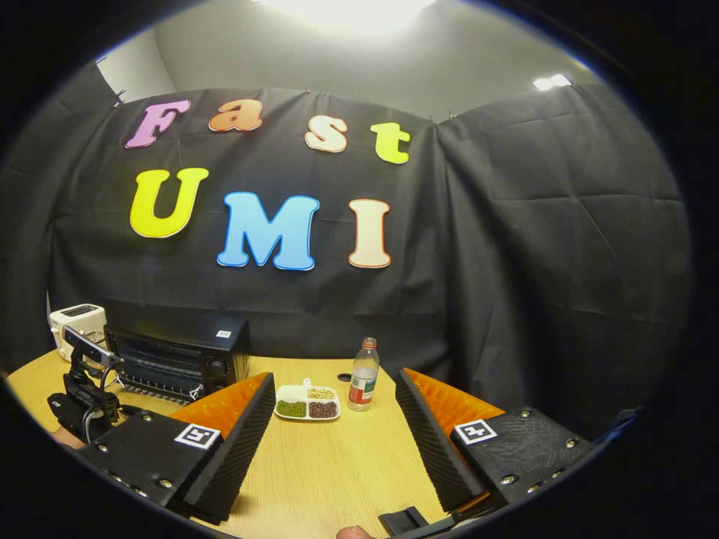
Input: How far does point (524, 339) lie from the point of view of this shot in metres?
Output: 0.631
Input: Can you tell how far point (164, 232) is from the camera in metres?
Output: 0.633
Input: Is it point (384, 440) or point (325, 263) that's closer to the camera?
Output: point (384, 440)
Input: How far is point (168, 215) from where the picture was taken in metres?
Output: 0.636
